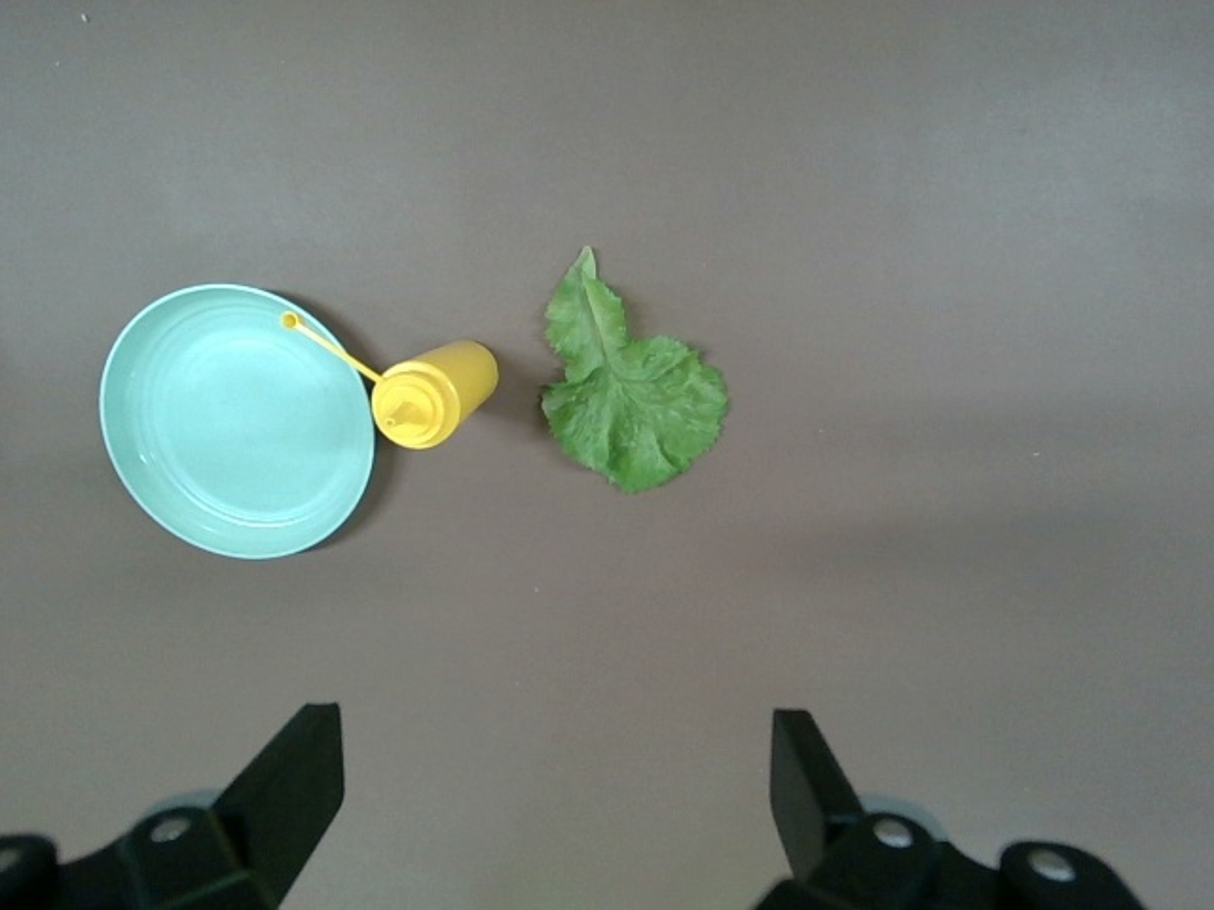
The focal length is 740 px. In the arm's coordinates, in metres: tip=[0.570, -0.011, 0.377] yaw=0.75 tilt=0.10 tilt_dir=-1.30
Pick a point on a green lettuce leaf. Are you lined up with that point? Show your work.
Green lettuce leaf: pixel (638, 408)
Where the gripper would land: (615, 436)
Offset right in the picture ≈ 0.017 m
Offset up in the picture ≈ 0.020 m
Picture right, in the arm's axes = (cos(yaw), sin(yaw)) = (cos(0.75), sin(0.75)) = (0.732, 0.682)
Picture up, in the arm's axes = (-sin(yaw), cos(yaw)) = (-0.682, 0.732)
Move = offset right × picture right + offset up × picture up = 0.017 × (0.732, 0.682) + 0.020 × (-0.682, 0.732) = (-0.001, 0.026) m
Goal = tip + move = (0.570, -0.011) + (-0.001, 0.026) = (0.569, 0.015) m
Distance to move = √((-0.001)² + 0.026²) = 0.026 m
Lined up (within 0.02 m)? 0.026 ≥ 0.02, so no
